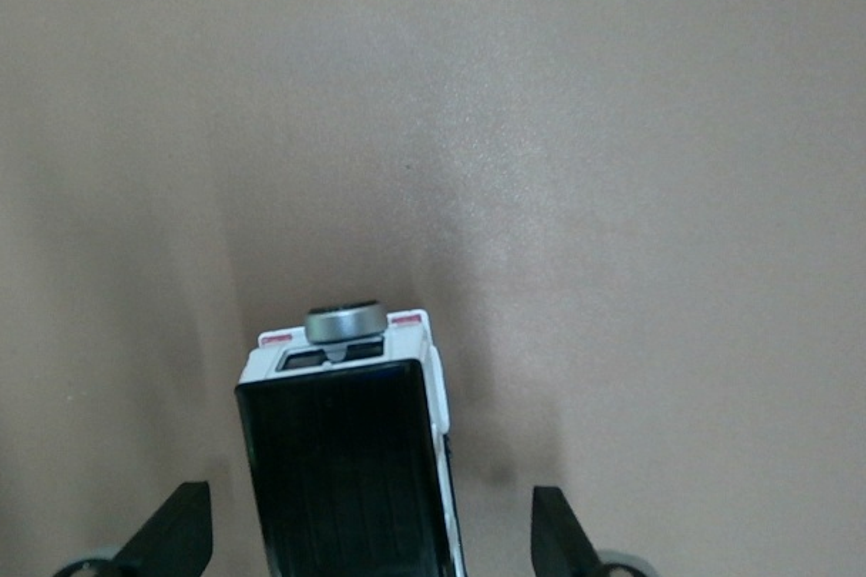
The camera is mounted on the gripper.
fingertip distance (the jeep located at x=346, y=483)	0.044 m
